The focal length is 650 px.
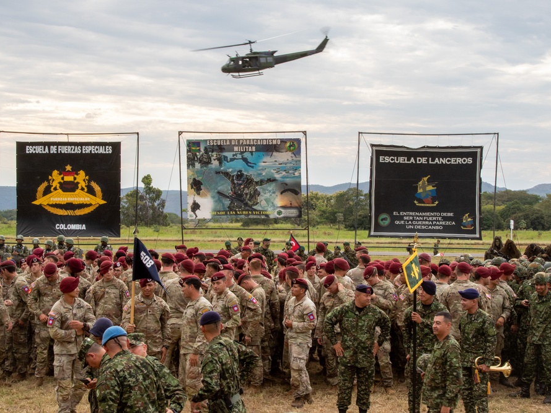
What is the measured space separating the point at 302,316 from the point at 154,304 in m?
2.29

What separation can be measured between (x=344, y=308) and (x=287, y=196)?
12.6 metres

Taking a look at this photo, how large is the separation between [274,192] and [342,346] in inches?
503

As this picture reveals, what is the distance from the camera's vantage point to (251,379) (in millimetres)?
11426

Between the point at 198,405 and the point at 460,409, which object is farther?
the point at 460,409

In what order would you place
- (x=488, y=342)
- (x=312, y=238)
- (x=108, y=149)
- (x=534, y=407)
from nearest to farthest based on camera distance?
(x=488, y=342), (x=534, y=407), (x=108, y=149), (x=312, y=238)

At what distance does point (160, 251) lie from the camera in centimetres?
3441

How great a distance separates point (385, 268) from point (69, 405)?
6.60 meters

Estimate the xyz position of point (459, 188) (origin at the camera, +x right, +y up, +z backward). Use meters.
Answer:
(6.00, 0.59, -21.14)

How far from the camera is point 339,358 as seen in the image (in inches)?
362

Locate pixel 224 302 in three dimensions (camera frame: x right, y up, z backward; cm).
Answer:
(-78, -147, -986)

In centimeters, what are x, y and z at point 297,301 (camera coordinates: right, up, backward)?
(34, -150, -1019)

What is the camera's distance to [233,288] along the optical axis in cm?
1075

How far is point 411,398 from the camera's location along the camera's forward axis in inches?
366

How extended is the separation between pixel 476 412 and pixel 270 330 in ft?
13.7

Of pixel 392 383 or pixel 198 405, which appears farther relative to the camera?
pixel 392 383

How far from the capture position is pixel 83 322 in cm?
923

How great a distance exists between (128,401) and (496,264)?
9993mm

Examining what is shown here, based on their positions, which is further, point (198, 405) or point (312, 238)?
point (312, 238)

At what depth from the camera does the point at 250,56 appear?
36.5m

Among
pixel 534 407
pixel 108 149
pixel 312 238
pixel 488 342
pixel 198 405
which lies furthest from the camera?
pixel 312 238

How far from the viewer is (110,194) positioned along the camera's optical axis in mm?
21664

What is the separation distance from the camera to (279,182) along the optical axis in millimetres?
21628
